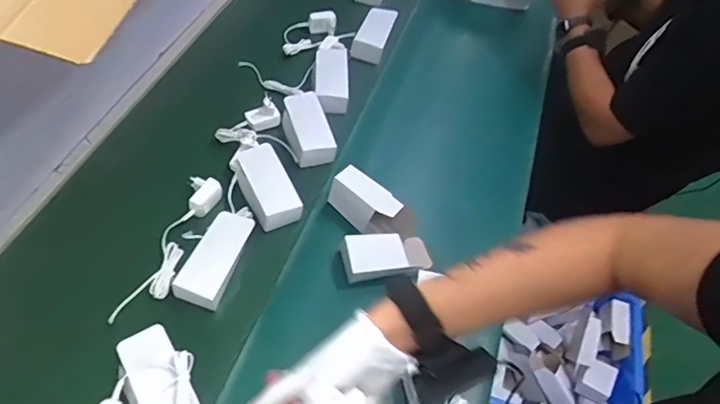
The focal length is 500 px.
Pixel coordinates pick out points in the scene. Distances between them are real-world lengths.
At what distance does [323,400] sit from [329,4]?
3.399ft

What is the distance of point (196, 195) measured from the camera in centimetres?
79.0

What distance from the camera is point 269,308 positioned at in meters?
0.736

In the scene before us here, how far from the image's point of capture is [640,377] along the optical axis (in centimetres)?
125.2

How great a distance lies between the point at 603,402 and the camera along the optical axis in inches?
46.67

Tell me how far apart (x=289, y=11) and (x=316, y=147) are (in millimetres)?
448

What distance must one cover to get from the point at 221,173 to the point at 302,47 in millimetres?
373

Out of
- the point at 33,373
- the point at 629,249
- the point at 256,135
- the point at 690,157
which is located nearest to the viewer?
the point at 629,249

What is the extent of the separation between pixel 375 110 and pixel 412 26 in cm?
29.1

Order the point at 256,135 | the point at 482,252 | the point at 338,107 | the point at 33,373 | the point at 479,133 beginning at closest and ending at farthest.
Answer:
the point at 33,373 < the point at 256,135 < the point at 338,107 < the point at 479,133 < the point at 482,252

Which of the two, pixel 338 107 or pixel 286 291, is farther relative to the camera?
pixel 338 107

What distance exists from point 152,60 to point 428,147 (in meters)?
0.825

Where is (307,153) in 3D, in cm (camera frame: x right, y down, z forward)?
(-9.4, -8.4, 87.4)

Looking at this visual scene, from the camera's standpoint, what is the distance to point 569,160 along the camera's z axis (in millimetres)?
1146

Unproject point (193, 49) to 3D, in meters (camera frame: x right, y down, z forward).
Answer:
(-0.352, -0.320, 1.053)

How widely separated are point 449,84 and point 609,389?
85.7cm

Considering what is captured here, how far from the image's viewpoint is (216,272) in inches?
27.82

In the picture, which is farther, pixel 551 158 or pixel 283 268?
pixel 551 158

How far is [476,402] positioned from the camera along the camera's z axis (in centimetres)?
66.2

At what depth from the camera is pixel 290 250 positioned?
0.769 meters

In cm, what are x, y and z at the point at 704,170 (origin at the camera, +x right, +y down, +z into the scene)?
(76.6, -6.9, 118.0)

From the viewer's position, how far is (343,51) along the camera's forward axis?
1049mm
